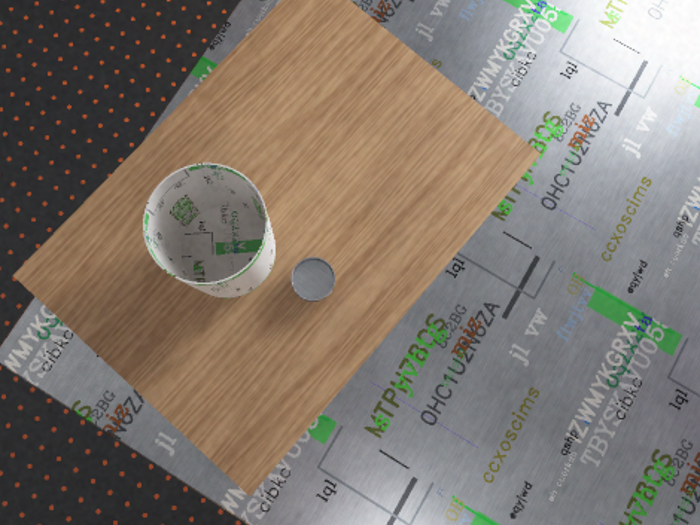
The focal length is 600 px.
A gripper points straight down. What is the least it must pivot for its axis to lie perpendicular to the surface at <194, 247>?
~0 degrees.
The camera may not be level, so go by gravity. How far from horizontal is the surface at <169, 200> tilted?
~90 degrees.
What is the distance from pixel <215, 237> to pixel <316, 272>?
~12.2 cm.
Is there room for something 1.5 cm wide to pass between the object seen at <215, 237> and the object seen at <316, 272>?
Yes.
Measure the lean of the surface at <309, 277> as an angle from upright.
~90 degrees.
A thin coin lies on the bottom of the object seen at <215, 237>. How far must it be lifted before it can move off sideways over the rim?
~14.5 cm.
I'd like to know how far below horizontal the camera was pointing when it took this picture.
~81 degrees.
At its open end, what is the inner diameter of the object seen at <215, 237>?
~10.8 cm.
